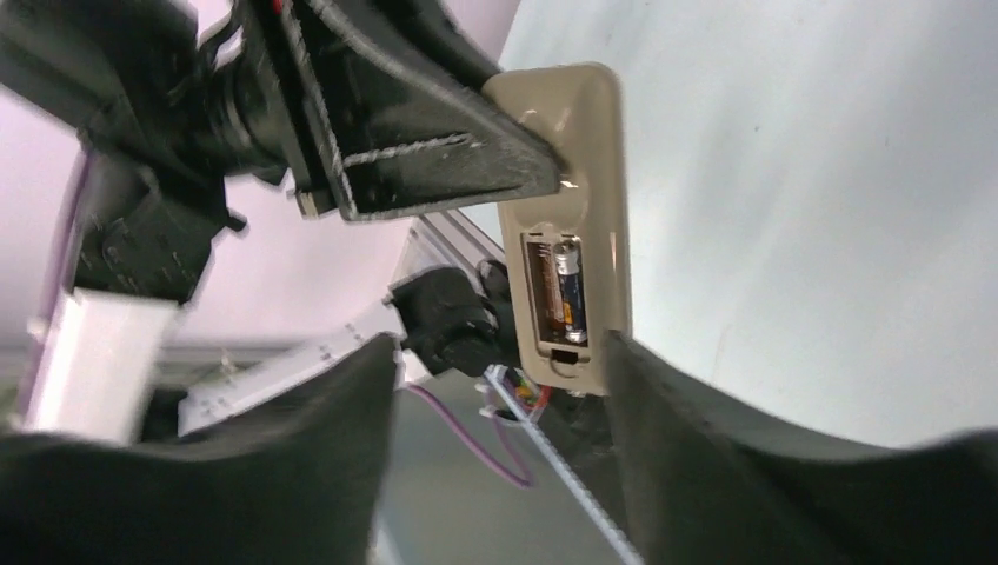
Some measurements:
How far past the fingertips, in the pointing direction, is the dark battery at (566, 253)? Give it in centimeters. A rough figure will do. 4
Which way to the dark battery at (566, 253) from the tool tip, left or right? right
